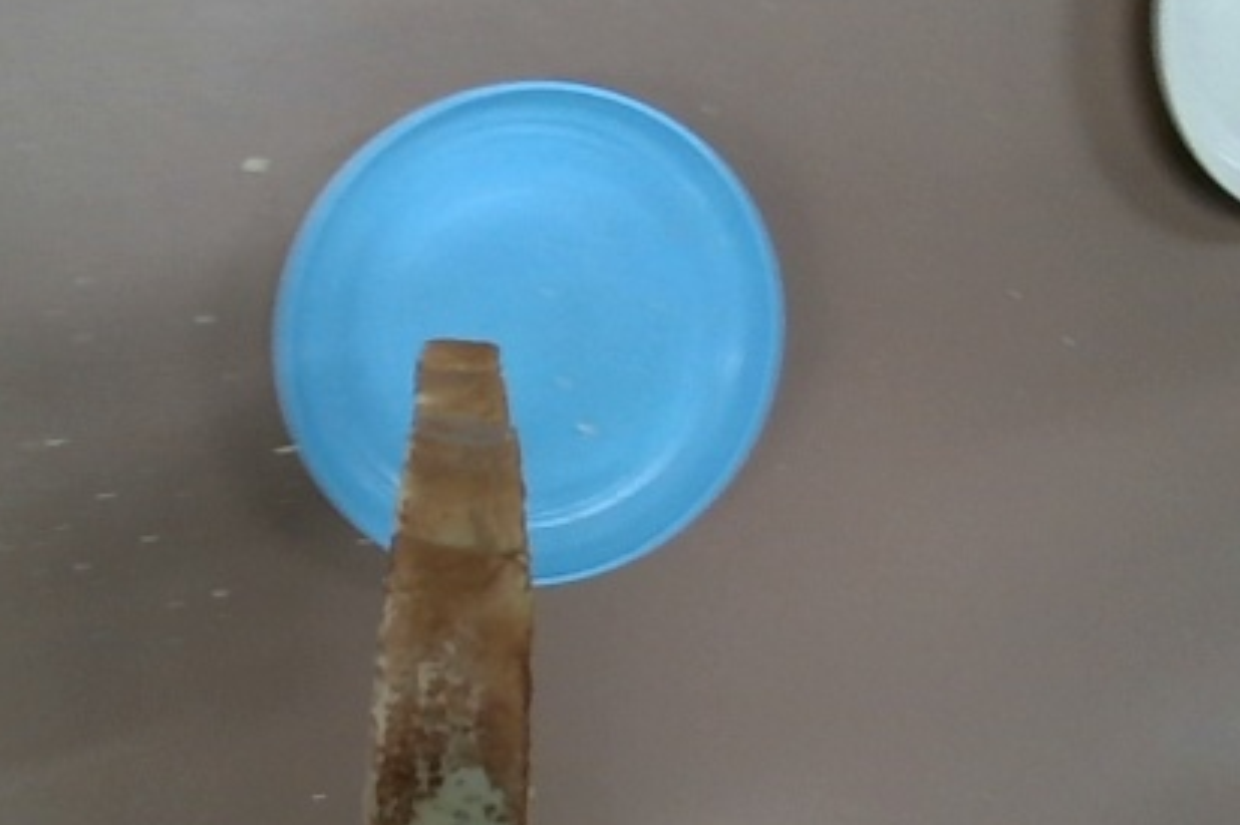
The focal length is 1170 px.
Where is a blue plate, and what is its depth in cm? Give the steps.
Position in the image: (552, 221)
Endpoints: (288, 266), (773, 385)
Apparent span = sqrt((773 - 288)^2 + (385 - 266)^2) = 499 px
True span ≈ 20.1 cm
Depth = focal length * true span / apparent span = 1170 * 20.1 / 499 = 47.1 cm
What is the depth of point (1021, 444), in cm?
54.1
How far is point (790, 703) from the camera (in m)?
0.558
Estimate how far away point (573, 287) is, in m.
0.468
